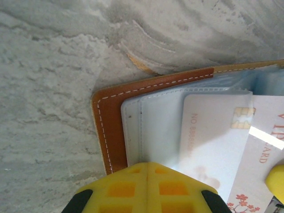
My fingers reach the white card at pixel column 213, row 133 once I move 0.03m right, 0.02m up and 0.00m forward.
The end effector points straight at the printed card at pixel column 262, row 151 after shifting 0.06m right and 0.01m up.
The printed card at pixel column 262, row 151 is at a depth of 0.09m.
